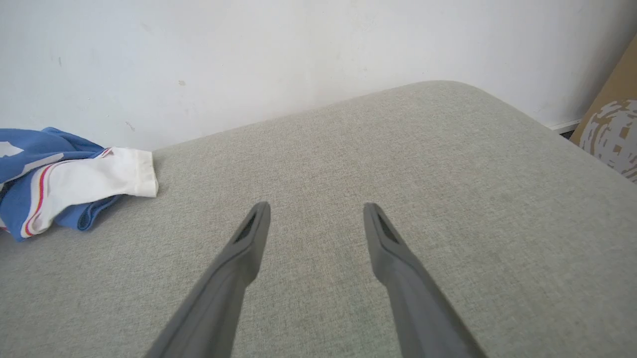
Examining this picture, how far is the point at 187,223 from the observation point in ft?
0.702

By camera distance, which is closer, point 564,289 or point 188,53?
point 564,289

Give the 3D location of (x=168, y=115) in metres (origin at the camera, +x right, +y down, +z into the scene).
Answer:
(-0.262, -0.114, 0.436)

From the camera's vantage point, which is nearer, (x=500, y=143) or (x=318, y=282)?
(x=318, y=282)

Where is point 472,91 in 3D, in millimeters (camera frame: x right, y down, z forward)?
(219, -122, 336)

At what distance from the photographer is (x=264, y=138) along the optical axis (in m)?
0.313

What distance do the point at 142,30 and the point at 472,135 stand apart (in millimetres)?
456

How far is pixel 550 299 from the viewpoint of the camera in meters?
0.135

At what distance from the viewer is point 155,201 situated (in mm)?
246

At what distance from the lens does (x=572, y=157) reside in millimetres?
219

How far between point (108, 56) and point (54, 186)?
0.232 m

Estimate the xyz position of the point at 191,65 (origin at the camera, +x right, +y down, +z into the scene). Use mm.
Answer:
(-197, -181, 389)

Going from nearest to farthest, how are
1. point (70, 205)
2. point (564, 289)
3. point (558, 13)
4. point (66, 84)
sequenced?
point (564, 289), point (70, 205), point (66, 84), point (558, 13)

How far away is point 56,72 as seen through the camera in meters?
0.358

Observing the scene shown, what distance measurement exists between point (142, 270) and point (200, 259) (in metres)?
0.046

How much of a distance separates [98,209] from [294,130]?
0.720 feet

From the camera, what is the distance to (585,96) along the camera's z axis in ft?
1.916

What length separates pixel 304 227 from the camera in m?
0.193

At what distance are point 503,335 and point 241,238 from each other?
14.8 cm

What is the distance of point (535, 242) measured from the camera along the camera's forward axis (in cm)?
16.1

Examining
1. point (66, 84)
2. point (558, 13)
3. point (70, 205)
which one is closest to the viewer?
point (70, 205)

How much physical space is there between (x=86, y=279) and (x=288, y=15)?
397mm

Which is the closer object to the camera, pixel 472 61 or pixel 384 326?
pixel 384 326
